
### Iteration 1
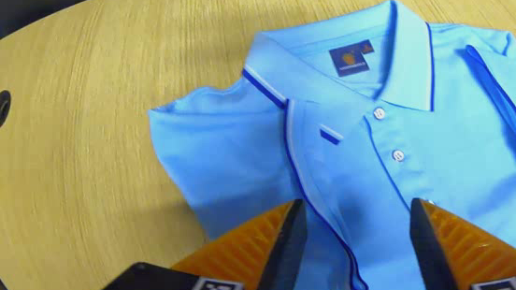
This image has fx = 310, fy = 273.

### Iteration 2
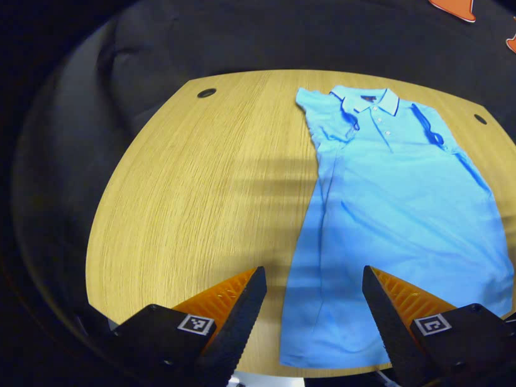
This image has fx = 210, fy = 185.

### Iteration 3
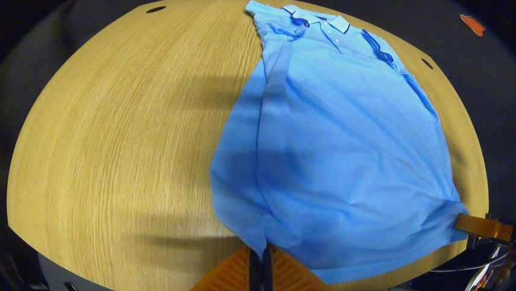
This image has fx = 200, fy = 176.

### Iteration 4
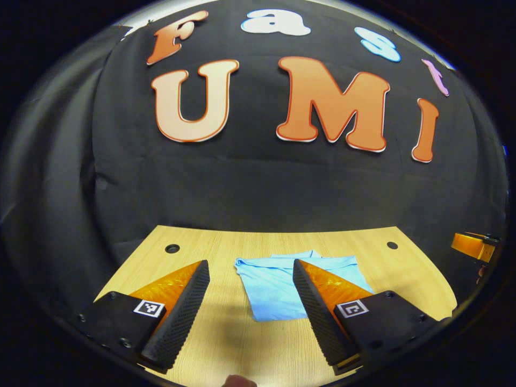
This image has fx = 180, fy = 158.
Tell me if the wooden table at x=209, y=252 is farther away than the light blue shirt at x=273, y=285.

Yep.

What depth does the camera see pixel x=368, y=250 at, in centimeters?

Approximately 51.9 centimetres.

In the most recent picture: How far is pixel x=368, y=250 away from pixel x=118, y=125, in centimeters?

Approximately 109.1 centimetres.

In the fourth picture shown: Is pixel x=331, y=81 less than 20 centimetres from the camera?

Nope.

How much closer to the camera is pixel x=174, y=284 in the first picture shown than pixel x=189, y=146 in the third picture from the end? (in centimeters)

29.0 centimetres.

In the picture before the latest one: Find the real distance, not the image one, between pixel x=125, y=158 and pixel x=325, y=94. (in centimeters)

Approximately 23.2 centimetres.

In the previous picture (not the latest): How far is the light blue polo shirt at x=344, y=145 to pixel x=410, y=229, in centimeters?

Approximately 14.1 centimetres.

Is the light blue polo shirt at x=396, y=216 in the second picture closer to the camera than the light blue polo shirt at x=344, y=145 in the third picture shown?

Nope.

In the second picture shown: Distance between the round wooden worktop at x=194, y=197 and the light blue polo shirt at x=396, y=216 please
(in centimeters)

Approximately 29.6 centimetres.

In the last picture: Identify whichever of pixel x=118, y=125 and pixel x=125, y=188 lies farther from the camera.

Pixel x=125, y=188.

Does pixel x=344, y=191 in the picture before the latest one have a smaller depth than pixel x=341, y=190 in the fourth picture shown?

Yep.

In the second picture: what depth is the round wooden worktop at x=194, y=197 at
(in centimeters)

Approximately 30.8 centimetres.

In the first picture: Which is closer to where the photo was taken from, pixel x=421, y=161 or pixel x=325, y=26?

Pixel x=421, y=161.

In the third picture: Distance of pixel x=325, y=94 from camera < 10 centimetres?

Nope.

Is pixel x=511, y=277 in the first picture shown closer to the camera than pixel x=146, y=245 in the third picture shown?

Yep.

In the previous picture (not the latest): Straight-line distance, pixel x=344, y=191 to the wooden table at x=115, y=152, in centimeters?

Approximately 23.4 centimetres.

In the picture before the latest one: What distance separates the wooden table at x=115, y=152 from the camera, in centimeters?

Approximately 16.3 centimetres.

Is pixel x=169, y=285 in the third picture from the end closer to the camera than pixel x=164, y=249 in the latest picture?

Yep.

